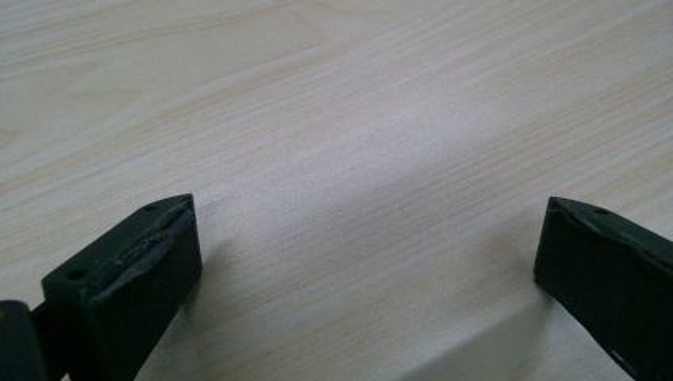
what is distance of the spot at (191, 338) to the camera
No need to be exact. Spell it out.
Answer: Nine centimetres
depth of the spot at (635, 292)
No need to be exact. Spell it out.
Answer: Six centimetres
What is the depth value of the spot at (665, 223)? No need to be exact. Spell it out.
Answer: Eleven centimetres
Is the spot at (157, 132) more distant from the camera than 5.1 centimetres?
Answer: Yes
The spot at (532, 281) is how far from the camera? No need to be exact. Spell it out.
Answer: Ten centimetres
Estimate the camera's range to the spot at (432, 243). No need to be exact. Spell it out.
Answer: Ten centimetres
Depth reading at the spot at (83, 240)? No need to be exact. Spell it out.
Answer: Eleven centimetres
